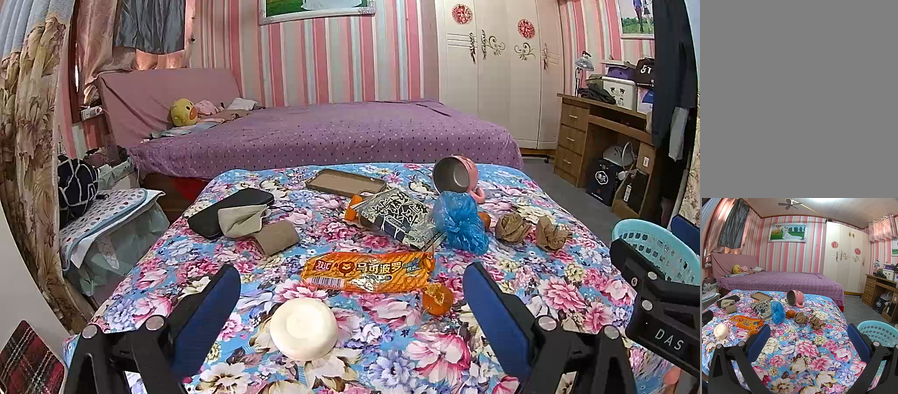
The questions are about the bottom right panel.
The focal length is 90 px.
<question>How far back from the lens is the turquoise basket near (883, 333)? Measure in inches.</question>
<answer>around 10.8 in</answer>
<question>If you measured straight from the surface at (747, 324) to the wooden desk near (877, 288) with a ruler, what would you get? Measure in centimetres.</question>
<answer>around 230.1 cm</answer>
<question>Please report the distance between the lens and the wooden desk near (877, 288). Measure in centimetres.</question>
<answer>around 153.8 cm</answer>
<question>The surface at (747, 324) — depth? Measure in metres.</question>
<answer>around 0.287 m</answer>
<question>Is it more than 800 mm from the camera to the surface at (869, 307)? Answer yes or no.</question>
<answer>yes</answer>
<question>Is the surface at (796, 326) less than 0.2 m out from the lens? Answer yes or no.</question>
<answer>no</answer>
